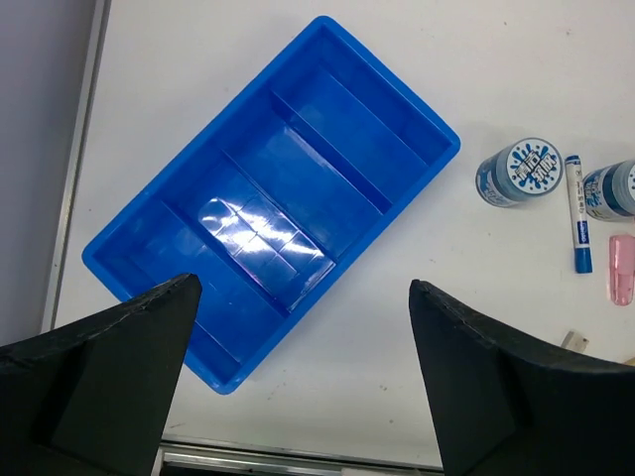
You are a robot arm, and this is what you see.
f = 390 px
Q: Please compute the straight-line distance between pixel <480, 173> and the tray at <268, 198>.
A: About 10.0 inches
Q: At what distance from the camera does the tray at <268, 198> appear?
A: About 18.0 inches
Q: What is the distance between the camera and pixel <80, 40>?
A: About 19.3 inches
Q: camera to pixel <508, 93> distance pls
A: About 19.0 inches
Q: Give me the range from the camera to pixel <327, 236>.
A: About 18.0 inches
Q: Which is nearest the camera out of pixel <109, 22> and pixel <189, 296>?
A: Pixel <189, 296>
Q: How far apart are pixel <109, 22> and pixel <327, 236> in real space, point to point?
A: About 14.7 inches
